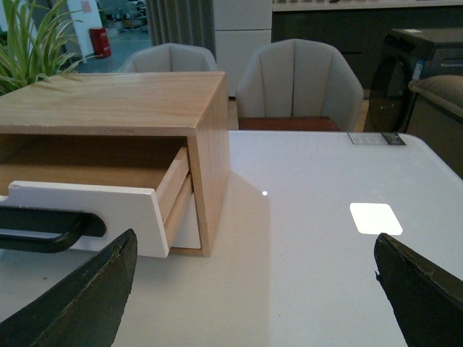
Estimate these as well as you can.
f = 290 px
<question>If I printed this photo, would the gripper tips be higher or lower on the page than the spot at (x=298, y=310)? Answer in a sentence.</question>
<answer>In the photo, the gripper tips appear higher than the spot at (x=298, y=310).</answer>
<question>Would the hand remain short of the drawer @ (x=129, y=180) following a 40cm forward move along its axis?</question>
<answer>no</answer>
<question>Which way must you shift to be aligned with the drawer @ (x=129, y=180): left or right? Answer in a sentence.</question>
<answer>Pretty sure it's left.</answer>
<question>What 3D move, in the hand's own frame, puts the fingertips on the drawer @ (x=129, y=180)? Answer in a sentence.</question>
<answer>The gripper should go 14.9cm to the left, 13.1cm down and 26.2cm forward.</answer>
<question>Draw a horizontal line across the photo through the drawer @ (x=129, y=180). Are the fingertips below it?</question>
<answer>Yes.</answer>
